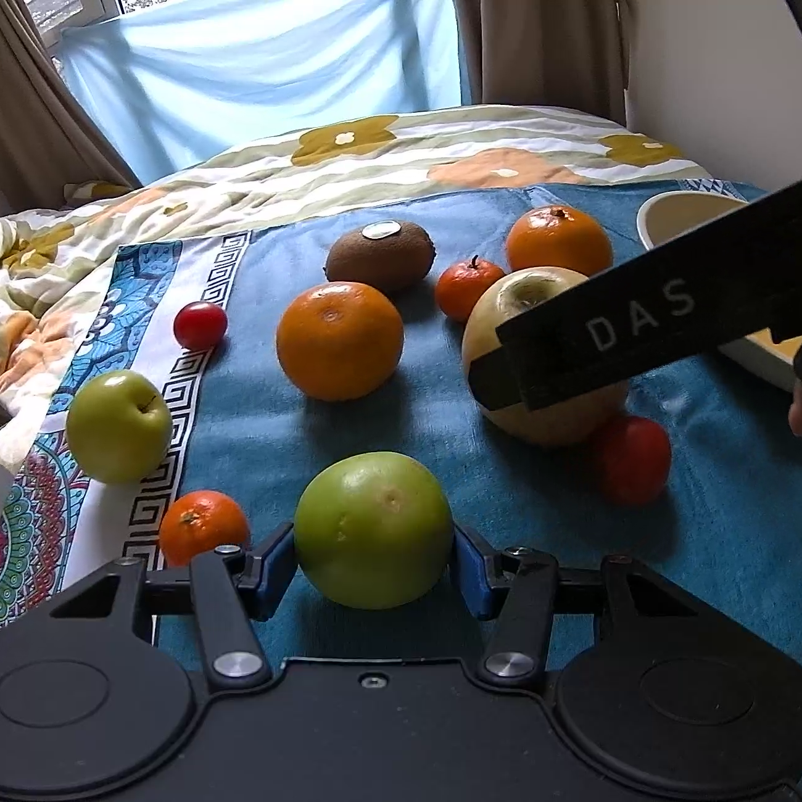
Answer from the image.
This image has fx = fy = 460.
Which way must the camera pan, left or right, for the large yellow apple @ (568,421) to leave the frame without ever passing the middle?
Answer: Left
Turn the photo upside down with a half-turn. Is the small green apple @ (119,421) then to the right or left of the kiwi?
Answer: Right
Would the large yellow apple @ (568,421) appear on the right or left if this photo were shown unmirrored?
Answer: Right
If you rotated this photo by 180 degrees, would the large yellow apple @ (568,421) be the lower of the two, compared with the kiwi?
Answer: No
Would the blue cloth @ (181,82) mostly fit inside a crop of the image's right half?
Answer: No
In the camera view, does sliding the small green apple @ (119,421) away from the green round fruit @ (373,527) mean moving it right or left?
Answer: Left
